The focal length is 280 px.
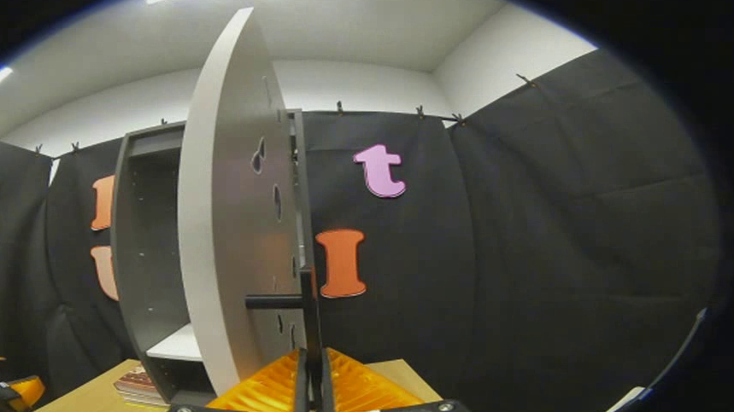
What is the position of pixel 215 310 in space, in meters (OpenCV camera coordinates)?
(-0.054, 0.042, 0.079)

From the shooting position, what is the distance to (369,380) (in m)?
0.084

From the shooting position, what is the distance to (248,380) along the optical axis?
0.075m

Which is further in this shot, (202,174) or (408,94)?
(408,94)

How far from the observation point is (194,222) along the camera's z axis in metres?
0.082

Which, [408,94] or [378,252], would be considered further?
[408,94]

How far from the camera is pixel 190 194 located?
8.4cm

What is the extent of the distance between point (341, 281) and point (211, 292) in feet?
2.290

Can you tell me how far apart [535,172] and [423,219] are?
426 mm

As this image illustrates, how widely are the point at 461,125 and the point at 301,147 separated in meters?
0.851

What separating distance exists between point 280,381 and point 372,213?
0.754 meters

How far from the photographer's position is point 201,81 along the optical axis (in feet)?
0.321

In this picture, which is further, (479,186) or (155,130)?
(479,186)

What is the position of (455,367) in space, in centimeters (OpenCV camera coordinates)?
(36.1, 63.0, 78.4)

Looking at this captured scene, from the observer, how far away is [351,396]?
7.1cm

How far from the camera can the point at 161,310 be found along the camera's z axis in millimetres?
356

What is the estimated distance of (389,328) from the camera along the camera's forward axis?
75.5cm
